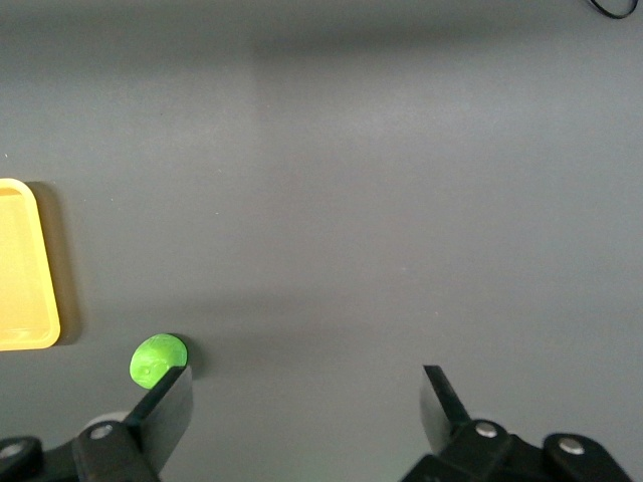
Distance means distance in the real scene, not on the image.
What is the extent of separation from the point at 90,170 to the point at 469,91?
1.864ft

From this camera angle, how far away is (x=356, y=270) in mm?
589

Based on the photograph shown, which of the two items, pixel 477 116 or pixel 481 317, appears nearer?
pixel 477 116

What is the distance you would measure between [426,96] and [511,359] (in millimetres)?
418

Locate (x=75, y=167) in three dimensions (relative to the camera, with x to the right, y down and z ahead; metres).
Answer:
(-0.377, -0.115, 0.585)

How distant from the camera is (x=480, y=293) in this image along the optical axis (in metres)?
0.585

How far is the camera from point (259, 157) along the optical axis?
569 millimetres

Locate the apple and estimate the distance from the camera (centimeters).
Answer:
[156,359], 56.7 centimeters

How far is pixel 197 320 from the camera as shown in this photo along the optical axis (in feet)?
2.018

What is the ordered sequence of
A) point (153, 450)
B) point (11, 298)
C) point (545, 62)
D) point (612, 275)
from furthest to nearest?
point (11, 298) > point (612, 275) > point (545, 62) > point (153, 450)

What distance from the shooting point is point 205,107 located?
0.562 metres

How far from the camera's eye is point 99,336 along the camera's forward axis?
0.628m

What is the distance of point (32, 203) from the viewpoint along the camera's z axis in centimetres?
57.2

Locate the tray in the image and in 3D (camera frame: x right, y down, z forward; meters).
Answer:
(21, 266), at (-0.483, 0.038, 0.614)

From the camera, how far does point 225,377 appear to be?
62.8 centimetres

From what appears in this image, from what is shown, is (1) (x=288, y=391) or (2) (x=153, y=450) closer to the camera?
(2) (x=153, y=450)

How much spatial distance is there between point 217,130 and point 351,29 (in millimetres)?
235

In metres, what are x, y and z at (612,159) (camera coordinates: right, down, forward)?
(0.408, -0.118, 0.545)

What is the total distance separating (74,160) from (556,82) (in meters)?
0.707
